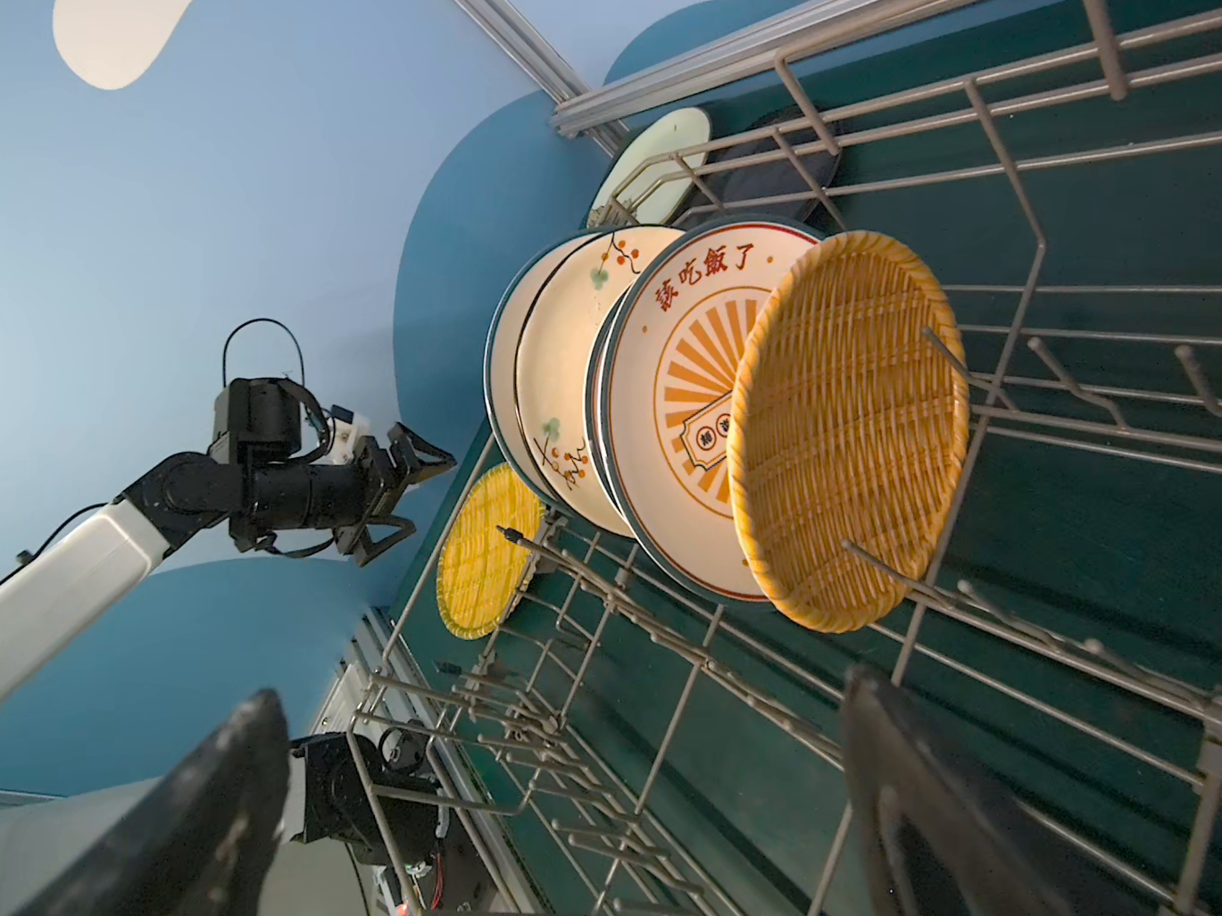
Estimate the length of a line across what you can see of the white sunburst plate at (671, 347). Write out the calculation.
Physical span ≈ 17.6 cm
Edges: (664, 569), (719, 221)
Span in the image = sqrt((719 - 664)^2 + (569 - 221)^2) = 352 px
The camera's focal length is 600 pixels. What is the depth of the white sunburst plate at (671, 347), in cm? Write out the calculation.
Distance from the camera = focal length * physical span / span in the image = 600 * 17.6 / 352 = 30.0 cm
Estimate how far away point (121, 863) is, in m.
0.062
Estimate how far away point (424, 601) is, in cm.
73.3
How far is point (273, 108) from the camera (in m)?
0.686
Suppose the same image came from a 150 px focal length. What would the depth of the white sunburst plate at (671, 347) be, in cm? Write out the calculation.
Distance from the camera = focal length * physical span / span in the image = 150 * 17.6 / 352 = 7.5 cm
